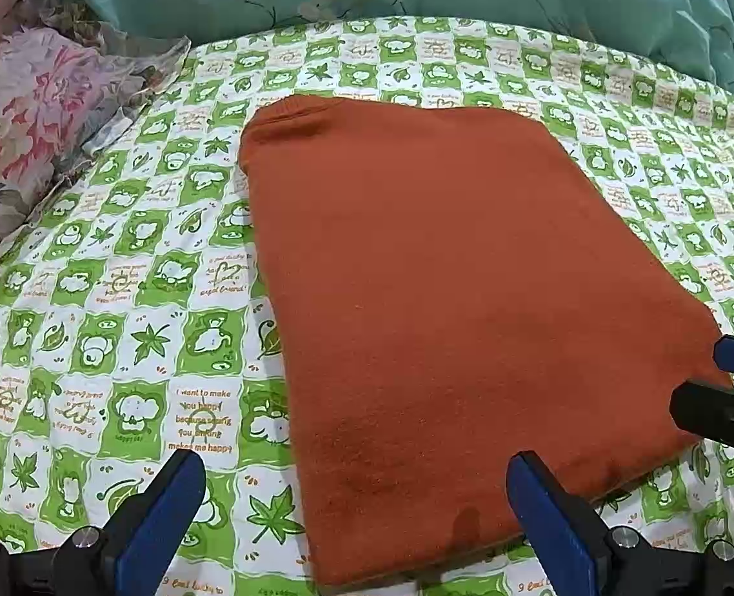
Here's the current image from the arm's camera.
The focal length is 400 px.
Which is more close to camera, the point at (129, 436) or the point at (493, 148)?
The point at (129, 436)
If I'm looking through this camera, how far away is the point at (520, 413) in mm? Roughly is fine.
Approx. 148mm
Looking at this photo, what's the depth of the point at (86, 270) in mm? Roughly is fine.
Approx. 240mm
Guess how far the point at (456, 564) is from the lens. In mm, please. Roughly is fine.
Approx. 139mm
